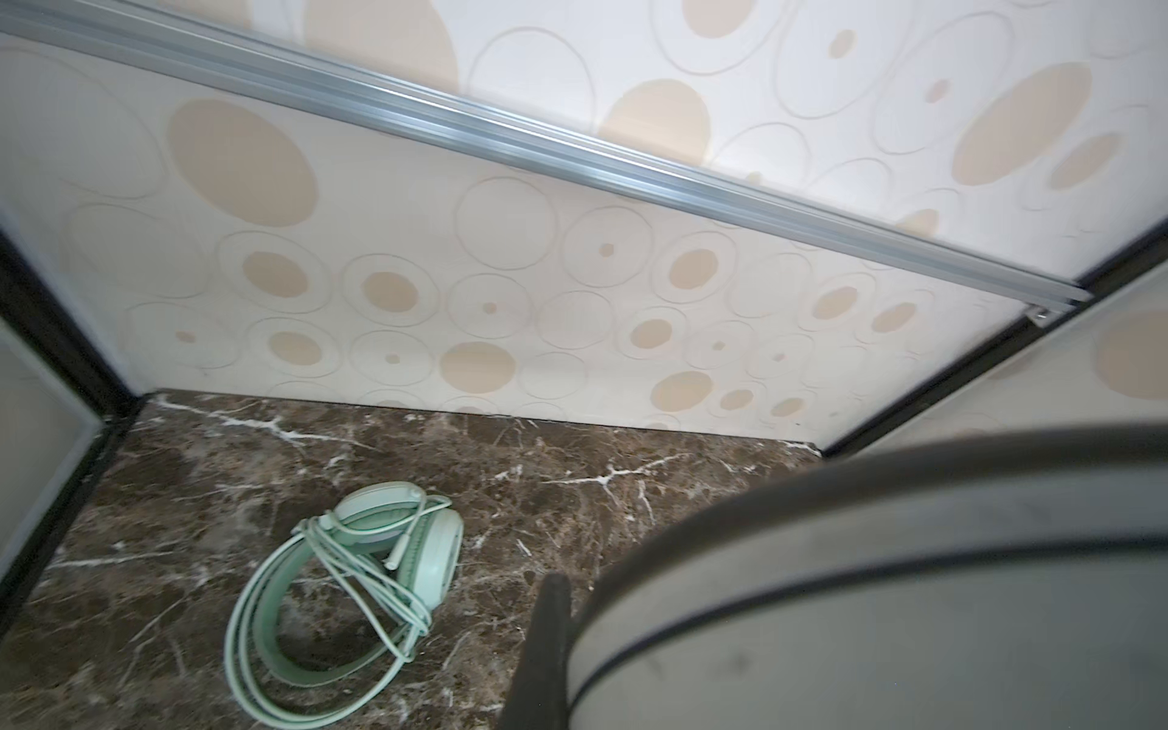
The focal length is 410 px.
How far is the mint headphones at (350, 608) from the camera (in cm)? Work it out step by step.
Actual size ≈ 17.8 cm
Opposite edges: (282, 545), (407, 661)
Apparent size = √((407 − 282)² + (661 − 545)²) = 171 px
Distance from the camera = focal length × actual size / apparent size = 410 × 17.8 / 171 = 42.7 cm
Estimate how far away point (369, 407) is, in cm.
59.7
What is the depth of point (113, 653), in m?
0.380
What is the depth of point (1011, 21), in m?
0.324
